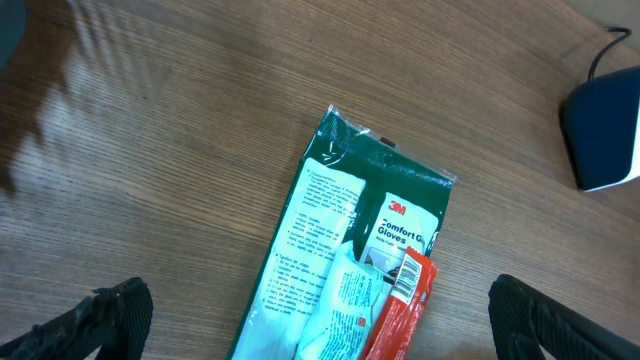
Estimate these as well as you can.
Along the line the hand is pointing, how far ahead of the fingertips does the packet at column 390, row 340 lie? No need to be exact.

~9 cm

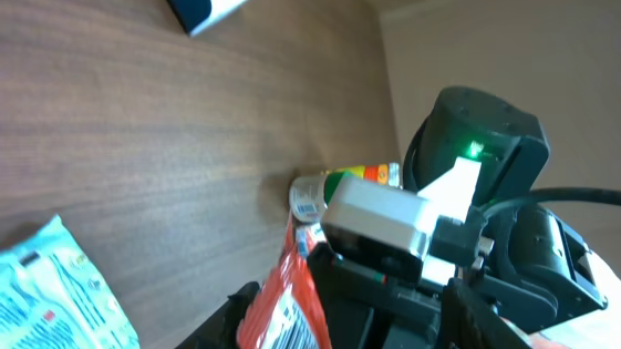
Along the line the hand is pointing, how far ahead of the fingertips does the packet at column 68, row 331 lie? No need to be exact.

~8 cm

